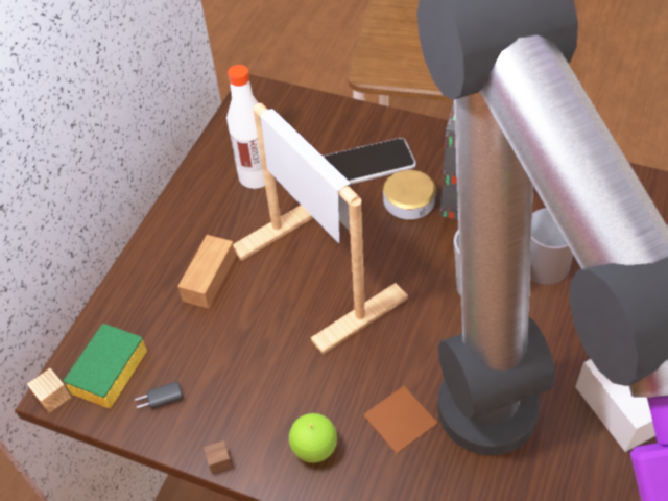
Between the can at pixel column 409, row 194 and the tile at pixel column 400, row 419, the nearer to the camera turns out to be the tile.
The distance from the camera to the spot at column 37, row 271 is 1.34m.
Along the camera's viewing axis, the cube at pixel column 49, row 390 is 1.23m out.
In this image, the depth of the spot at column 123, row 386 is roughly 1.27m.
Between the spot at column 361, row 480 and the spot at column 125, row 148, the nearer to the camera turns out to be the spot at column 361, row 480.
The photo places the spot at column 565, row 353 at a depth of 1.27m.
